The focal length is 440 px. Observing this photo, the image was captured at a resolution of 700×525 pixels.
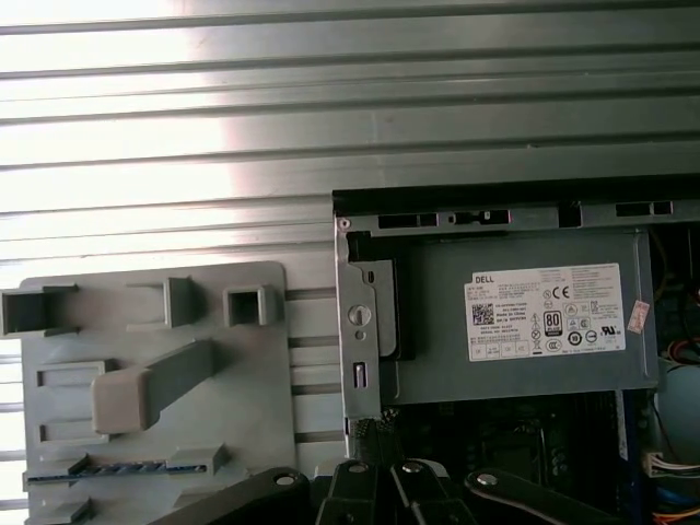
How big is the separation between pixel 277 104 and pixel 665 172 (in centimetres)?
34.1

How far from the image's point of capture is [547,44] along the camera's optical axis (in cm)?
37.5

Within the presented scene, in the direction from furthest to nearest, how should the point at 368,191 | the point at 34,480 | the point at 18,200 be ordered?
the point at 18,200
the point at 34,480
the point at 368,191

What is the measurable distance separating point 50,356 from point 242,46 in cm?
30.6

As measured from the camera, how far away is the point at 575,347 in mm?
209

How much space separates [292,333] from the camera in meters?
0.364

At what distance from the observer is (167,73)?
370 millimetres

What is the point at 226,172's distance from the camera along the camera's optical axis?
0.368 meters

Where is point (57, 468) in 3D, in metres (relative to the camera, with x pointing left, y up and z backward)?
(0.225, -0.155, -0.331)

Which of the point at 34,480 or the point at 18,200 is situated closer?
the point at 34,480

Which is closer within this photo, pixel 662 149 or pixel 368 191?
pixel 368 191

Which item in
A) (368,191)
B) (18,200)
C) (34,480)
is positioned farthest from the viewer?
(18,200)

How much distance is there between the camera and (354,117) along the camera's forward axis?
37.0cm

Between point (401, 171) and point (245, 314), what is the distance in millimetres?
176

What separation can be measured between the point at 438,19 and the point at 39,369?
44.1 centimetres

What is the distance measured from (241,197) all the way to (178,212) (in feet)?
0.178

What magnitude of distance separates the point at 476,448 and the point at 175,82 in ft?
1.292

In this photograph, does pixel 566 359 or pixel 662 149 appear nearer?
pixel 566 359

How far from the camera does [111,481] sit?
35.1 cm

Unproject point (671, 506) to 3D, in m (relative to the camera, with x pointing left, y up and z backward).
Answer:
(-0.238, -0.176, -0.317)

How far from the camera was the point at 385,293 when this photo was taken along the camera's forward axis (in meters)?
0.196

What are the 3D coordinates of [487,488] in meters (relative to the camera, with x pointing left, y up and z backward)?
(-0.031, -0.049, -0.096)

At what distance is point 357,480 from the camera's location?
100mm
